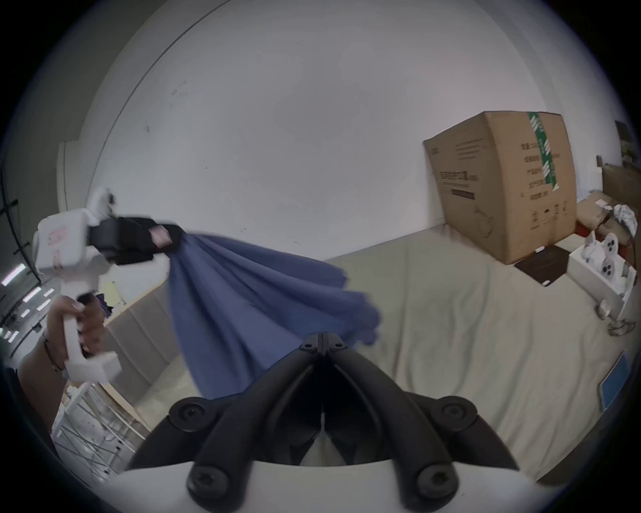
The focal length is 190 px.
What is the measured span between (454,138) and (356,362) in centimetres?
84.8

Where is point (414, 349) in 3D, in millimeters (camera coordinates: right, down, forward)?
(221, 216, 375)

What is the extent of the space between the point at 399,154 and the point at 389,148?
0.065 meters

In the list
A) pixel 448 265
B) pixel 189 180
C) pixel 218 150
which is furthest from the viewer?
pixel 189 180

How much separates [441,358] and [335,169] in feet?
3.301

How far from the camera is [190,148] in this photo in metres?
1.075

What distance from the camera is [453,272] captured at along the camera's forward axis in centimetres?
55.8

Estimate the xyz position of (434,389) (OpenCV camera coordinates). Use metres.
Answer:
(0.220, 0.255, 0.262)

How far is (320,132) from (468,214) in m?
0.881

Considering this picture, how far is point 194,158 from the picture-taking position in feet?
3.614

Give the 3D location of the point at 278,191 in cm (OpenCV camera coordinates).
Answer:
(-25.6, -40.3, 110.9)

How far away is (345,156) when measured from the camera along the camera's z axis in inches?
37.93

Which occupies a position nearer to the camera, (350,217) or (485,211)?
(485,211)

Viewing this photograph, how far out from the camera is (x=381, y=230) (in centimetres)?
108.3

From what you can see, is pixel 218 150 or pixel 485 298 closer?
pixel 485 298

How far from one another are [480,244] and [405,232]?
0.492 meters

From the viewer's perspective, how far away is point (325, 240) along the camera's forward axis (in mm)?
1173

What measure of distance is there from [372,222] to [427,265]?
0.487 m

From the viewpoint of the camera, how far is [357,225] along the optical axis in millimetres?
1103

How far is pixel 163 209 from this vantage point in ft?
4.275

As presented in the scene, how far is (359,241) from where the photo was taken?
3.728 feet

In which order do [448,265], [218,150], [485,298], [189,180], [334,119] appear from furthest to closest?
1. [189,180]
2. [218,150]
3. [334,119]
4. [448,265]
5. [485,298]
